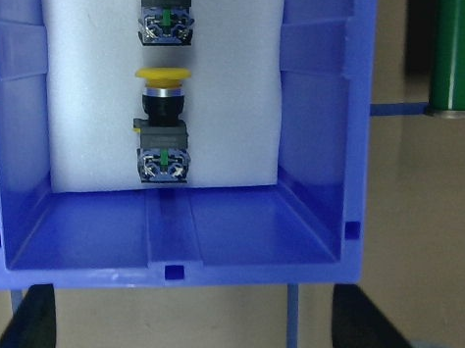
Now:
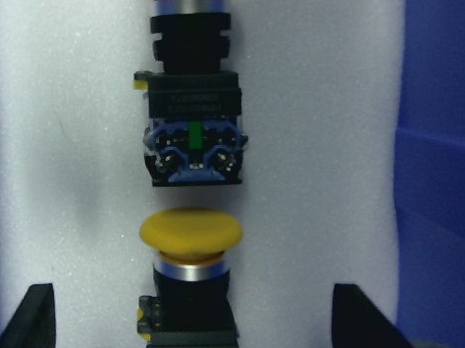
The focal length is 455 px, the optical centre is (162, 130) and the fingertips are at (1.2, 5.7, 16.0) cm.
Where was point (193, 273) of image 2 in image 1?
[164, 93]
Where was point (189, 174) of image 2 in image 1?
[163, 39]
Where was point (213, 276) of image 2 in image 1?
[174, 96]
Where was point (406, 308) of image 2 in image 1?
[284, 128]
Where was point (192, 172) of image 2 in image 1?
[164, 38]
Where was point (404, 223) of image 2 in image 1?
[285, 80]
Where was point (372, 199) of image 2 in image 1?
[267, 66]
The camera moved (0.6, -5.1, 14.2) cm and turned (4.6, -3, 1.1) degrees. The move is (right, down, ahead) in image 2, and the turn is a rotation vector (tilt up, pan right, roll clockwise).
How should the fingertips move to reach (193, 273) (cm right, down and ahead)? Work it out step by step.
Match in image 1: (164, 93)
Lens distortion: small
Without the rotation = (164, 93) rotated by (-4.6, 3, -1.1) degrees = (187, 129)
Parallax in y = 129 − 273 = -144 px
Pixels from centre = 129 − 130 = -1 px
Depth = (focal length × move down − pixels from centre × move ahead) / parallax = (455 × (-5.1) − (-1) × 14.2) / (-144) = (-2320.5 − (-14.2)) / (-144) = -2306.3 / (-144) = 16.0 cm
Right of the camera = (x − centre x) × depth / focal length = (193 − 162) × 16.0 / 455 = 1.1 cm
Down from the camera = (y − centre y) × depth / focal length = (273 − 130) × 16.0 / 455 = 5.0 cm
From the fingertips = (right, down, depth) − fingertips = (1.1, 5.0, 16.0) − (1.2, 5.7, 16.0) = (-0.1, -0.7, 0.0) cm
Is that point where the fingertips would close? yes
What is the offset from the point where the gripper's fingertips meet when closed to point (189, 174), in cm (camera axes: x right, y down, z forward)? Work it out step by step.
Match in image 1: (163, 39)
Lens distortion: small
Without the rotation = (163, 39) rotated by (-4.6, 3, -1.1) degrees = (185, 76)
Parallax in y = 76 − 174 = -98 px
Pixels from centre = 76 − 130 = -54 px
Depth = (focal length × move down − pixels from centre × move ahead) / parallax = (455 × (-5.1) − (-54) × 14.2) / (-98) = (-2320.5 − (-766.8)) / (-98) = -1553.7 / (-98) = 15.9 cm
Right of the camera = (x − centre x) × depth / focal length = (189 − 162) × 15.9 / 455 = 0.9 cm
Down from the camera = (y − centre y) × depth / focal length = (174 − 130) × 15.9 / 455 = 1.5 cm
From the fingertips = (right, down, depth) − fingertips = (0.9, 1.5, 15.9) − (1.2, 5.7, 16.0) = (-0.3, -4.2, -0.1) cm
Is that point where the fingertips would close? no
